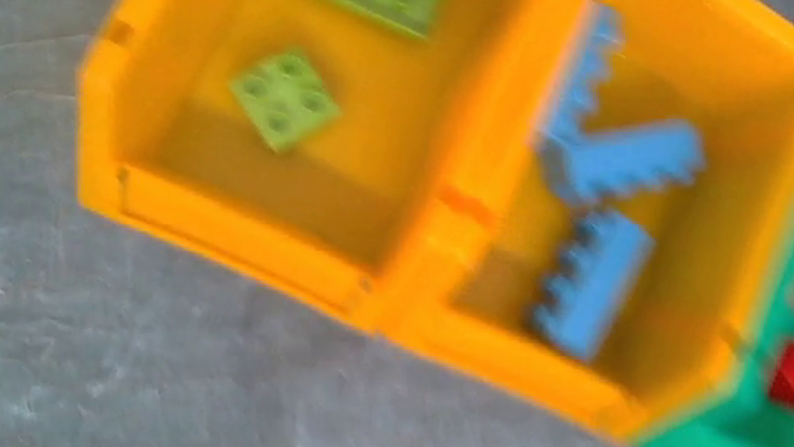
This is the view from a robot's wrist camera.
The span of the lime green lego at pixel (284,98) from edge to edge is 3cm.
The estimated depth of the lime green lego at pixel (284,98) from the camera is 26cm.
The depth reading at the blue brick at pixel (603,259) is 28cm.
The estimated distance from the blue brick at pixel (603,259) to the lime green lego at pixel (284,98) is 15cm.
